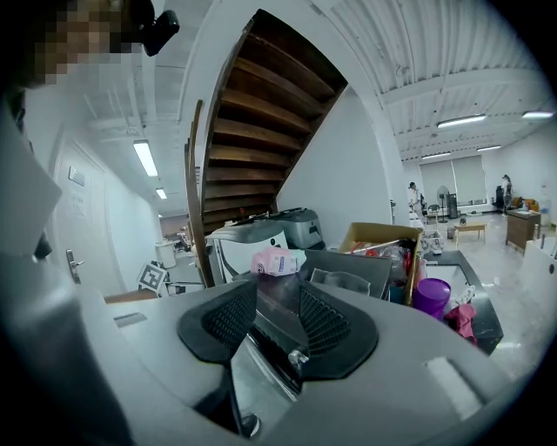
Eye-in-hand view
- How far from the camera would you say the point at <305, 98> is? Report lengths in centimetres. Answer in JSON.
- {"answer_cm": 108.5}
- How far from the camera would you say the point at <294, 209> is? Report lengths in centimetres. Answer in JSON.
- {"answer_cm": 169.8}
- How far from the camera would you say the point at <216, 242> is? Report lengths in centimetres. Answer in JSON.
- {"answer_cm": 97.1}
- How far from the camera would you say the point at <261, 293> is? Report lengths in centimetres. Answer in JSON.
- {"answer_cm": 45.9}
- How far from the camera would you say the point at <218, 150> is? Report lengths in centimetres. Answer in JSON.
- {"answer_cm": 116.4}
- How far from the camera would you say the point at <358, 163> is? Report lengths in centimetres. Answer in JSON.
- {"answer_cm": 126.8}
